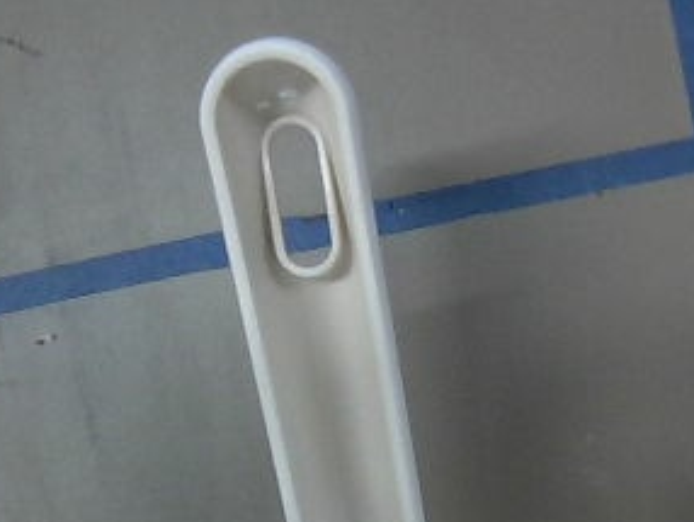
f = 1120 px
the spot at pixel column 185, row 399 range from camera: 0.32 meters
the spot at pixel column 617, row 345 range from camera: 0.31 meters
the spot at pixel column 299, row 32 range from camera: 0.33 meters
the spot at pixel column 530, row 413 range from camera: 0.31 meters
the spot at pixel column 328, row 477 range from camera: 0.32 meters
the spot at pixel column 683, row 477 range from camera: 0.31 meters
